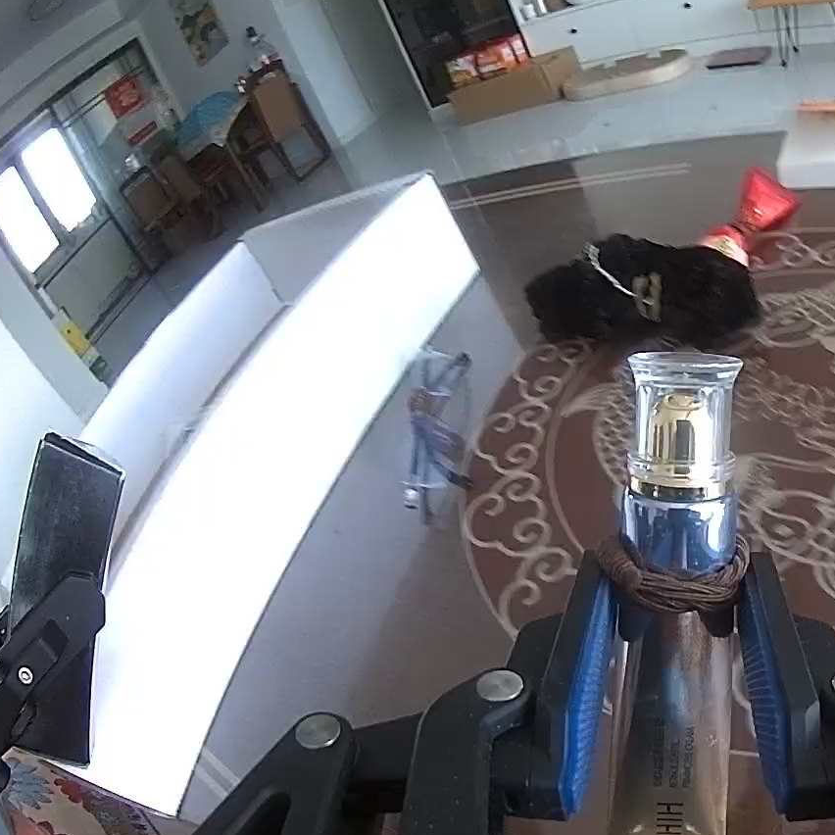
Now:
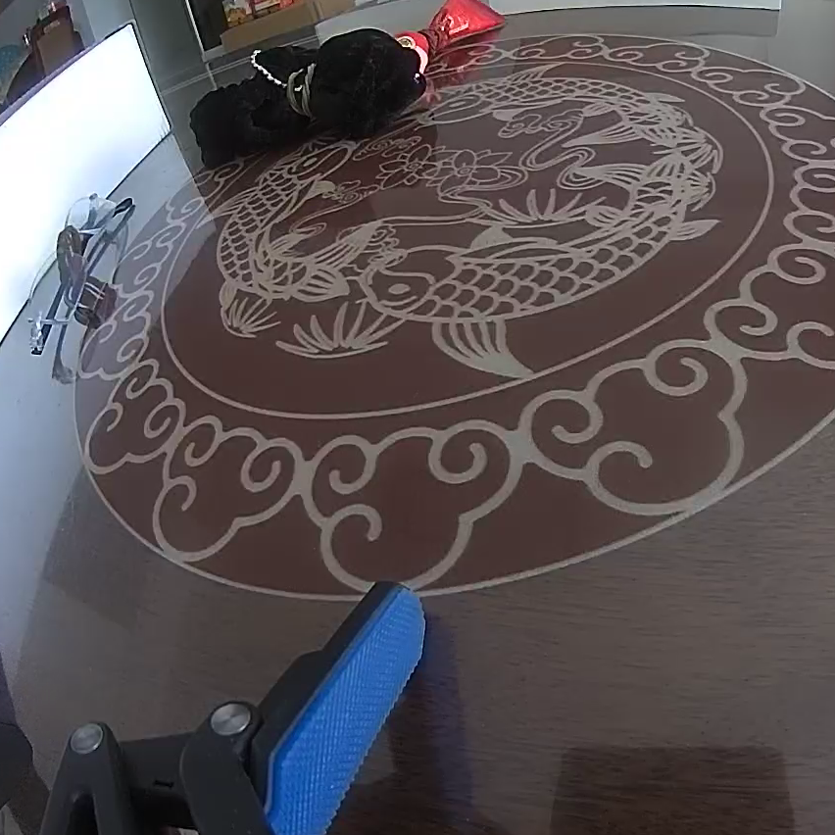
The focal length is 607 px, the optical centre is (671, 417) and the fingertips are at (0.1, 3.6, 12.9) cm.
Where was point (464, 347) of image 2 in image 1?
out of view
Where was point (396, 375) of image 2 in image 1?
[792, 604]
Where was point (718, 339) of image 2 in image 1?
out of view
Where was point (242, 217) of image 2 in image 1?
[612, 417]
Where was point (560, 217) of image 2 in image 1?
out of view
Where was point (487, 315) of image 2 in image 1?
out of view
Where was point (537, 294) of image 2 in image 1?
out of view
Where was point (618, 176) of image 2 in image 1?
out of view
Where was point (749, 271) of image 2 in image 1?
out of view
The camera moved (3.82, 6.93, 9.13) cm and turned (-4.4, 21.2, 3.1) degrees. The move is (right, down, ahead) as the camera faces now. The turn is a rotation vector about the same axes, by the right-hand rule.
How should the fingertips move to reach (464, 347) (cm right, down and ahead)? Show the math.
In image 1: out of view, so can't triangulate
Depth by eye ≈ 15.8 cm
Right of the camera ≈ -5.7 cm
Down from the camera ≈ -1.9 cm
Offset = (right, down, depth) - fingertips = (-5.7, -1.9, 15.8) - (0.1, 3.6, 12.9) = (-5.8, -5.5, 2.9) cm
Between the fingers? no
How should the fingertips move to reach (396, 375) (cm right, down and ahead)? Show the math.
In image 1: (792, 604)
Lens distortion: too large to triangulate
Depth by eye ≈ 15.3 cm
Right of the camera ≈ -7.5 cm
Down from the camera ≈ -1.1 cm
Offset = (right, down, depth) - fingertips = (-7.5, -1.1, 15.3) - (0.1, 3.6, 12.9) = (-7.6, -4.7, 2.4) cm
Between the fingers? no
